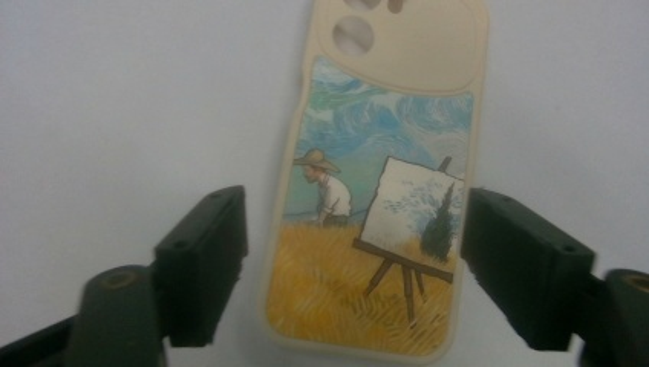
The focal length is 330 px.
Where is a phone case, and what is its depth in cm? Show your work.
Location: (383, 153)
Endpoints: (283, 162), (468, 185)
Span in pixels = √((468 - 283)² + (185 - 162)²) = 186 px
Physical span ≈ 7.9 cm
Distance from the camera = focal length × physical span / span in pixels = 330 × 7.9 / 186 = 14.0 cm
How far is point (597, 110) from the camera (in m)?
0.17
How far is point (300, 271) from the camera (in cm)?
12.7
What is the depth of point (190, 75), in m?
0.15
